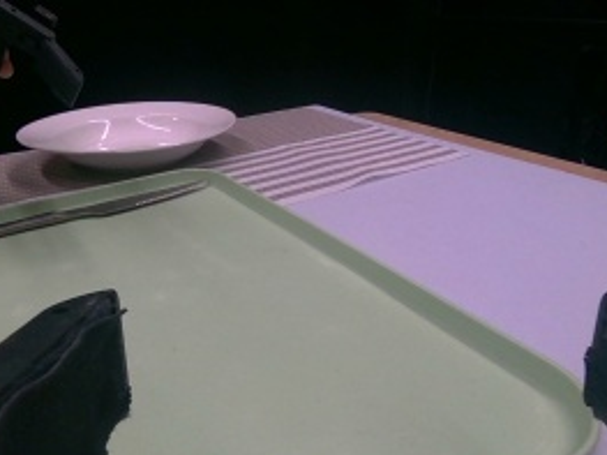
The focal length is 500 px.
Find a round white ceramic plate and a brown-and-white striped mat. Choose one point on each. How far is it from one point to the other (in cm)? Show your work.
Round white ceramic plate: pixel (123, 130), depth ≈ 57.7 cm
Brown-and-white striped mat: pixel (342, 151), depth ≈ 54.0 cm
Difference across the image ≈ 25.3 cm
Depth difference = 57.7 - 54.0 = 3.7 cm
Distance = sqrt(difference across the image^2 + depth difference^2) = sqrt(25.3^2 + 3.7^2) = 25.6 cm
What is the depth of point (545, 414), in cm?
20.2
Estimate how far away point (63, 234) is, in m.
0.360
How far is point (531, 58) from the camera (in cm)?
115.4
